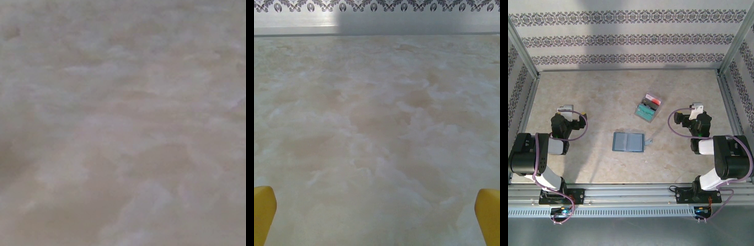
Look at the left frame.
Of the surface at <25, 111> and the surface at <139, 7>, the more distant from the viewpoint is the surface at <139, 7>.
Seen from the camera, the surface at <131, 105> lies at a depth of 293mm.
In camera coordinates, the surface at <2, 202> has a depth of 241mm.
